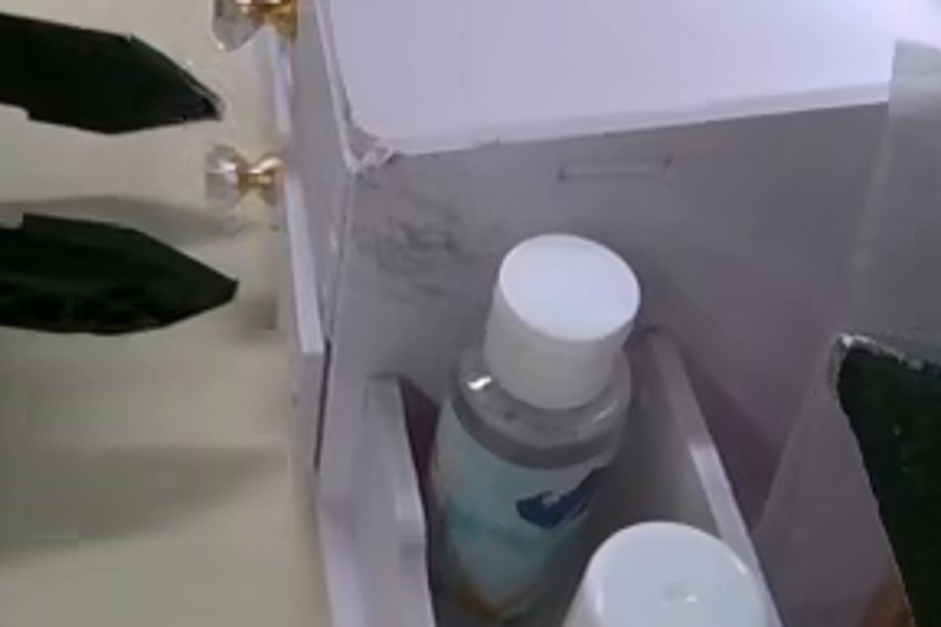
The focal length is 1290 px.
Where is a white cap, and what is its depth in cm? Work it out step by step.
Position in the image: (566, 295)
Opposite edges: (531, 404), (585, 240)
Apparent size = √((585 − 531)² + (404 − 240)²) = 173 px
True size ≈ 2.8 cm
Depth = focal length × true size ÷ apparent size = 1290 × 2.8 ÷ 173 = 20.9 cm
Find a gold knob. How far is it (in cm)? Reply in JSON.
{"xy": [246, 8], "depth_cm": 29.0}
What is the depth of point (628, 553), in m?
0.168
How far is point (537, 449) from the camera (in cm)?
21.5
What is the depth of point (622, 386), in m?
0.212
